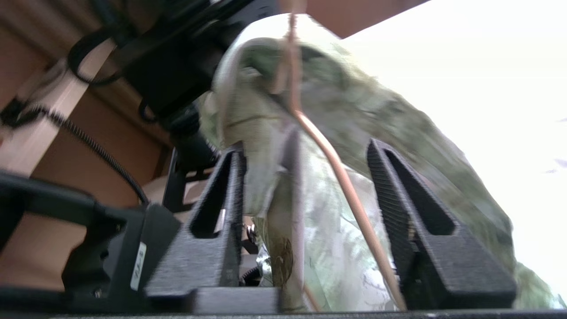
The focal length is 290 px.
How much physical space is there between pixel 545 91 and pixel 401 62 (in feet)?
0.725

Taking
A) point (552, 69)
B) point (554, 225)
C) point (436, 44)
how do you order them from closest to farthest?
1. point (554, 225)
2. point (552, 69)
3. point (436, 44)

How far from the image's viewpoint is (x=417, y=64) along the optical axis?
0.518m

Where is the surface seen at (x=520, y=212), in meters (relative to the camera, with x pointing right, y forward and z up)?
(0.275, 0.330, -0.060)

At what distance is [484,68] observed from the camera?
0.461 meters

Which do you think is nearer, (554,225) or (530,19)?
(554,225)

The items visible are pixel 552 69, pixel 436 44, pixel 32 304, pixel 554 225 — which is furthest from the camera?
pixel 436 44

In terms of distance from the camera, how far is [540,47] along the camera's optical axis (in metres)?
0.442

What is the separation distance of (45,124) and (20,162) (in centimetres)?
16.0

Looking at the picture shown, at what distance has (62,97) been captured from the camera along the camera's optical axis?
1072 mm

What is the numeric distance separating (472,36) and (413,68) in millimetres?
114

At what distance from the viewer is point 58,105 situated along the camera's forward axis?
1.050 m

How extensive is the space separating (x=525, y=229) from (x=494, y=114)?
17.1cm

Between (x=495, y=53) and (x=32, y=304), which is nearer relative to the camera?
(x=32, y=304)

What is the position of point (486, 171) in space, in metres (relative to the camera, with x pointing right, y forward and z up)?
(0.261, 0.367, -0.014)

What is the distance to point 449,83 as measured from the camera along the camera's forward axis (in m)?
0.472

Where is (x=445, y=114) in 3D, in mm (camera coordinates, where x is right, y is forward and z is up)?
(247, 438, 70)

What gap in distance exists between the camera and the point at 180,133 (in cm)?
59.1

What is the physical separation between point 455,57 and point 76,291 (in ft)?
2.012

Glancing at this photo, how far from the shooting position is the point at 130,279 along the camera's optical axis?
0.256 metres

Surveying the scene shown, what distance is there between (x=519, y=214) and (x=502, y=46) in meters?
0.304

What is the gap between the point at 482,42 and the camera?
491 mm
